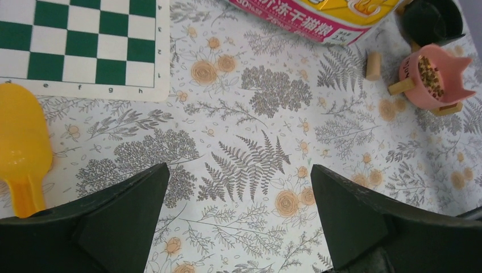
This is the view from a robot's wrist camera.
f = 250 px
**How far should you strafe to line up with the yellow scoop?
(1) 22.8 cm to the right
(2) 22.8 cm to the left**
(2)

**Would the gripper still be short of the yellow scoop after advancing 5 cm in the direction it points?
(1) Yes
(2) No**
(1)

